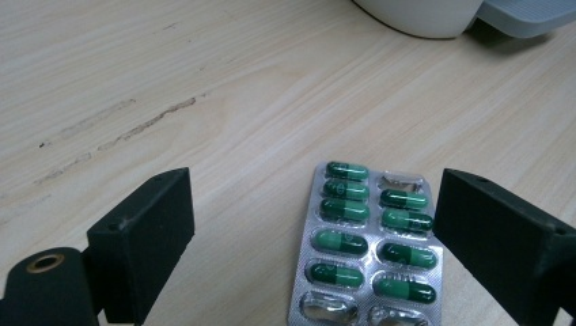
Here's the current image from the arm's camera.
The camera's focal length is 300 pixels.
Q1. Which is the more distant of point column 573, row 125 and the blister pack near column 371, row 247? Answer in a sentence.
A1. Of point column 573, row 125 and the blister pack near column 371, row 247, the one with the larger depth is point column 573, row 125.

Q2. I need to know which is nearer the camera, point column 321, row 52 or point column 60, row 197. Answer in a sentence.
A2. Of point column 321, row 52 and point column 60, row 197, nearest the camera position is point column 60, row 197.

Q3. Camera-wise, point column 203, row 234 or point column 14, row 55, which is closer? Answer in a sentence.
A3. When point column 203, row 234 and point column 14, row 55 are compared by distance to the camera, the closer is point column 203, row 234.

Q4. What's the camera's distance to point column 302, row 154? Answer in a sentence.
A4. From where the picture was taken, point column 302, row 154 is about 16.4 centimetres away.

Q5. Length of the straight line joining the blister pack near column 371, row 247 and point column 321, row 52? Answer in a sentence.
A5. A straight line from the blister pack near column 371, row 247 to point column 321, row 52 would be 14.1 centimetres long.

